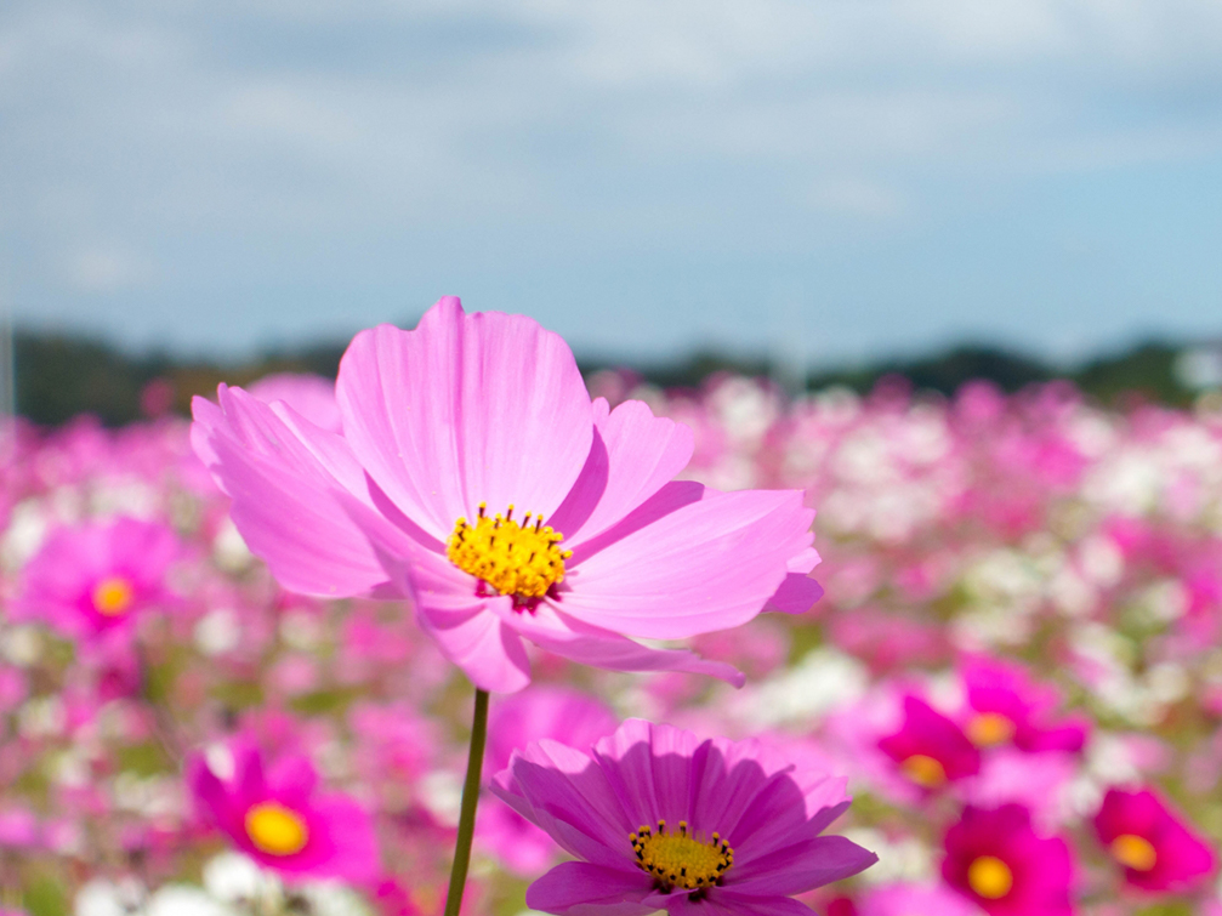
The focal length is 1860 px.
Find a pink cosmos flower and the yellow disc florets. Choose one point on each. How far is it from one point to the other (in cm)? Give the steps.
Pink cosmos flower: pixel (504, 501), depth ~ 24.6 cm
Yellow disc florets: pixel (510, 556), depth ~ 22.6 cm
Offset in the image plane ~ 0.9 cm
Depth offset = 24.6 - 22.6 = 2.0 cm
Distance = sqrt(offset in the image plane**2 + depth offset**2) = sqrt(0.9**2 + 2.0**2) = 2.2 cm
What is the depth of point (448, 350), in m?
0.24
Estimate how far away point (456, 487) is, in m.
0.24
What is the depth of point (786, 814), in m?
0.23
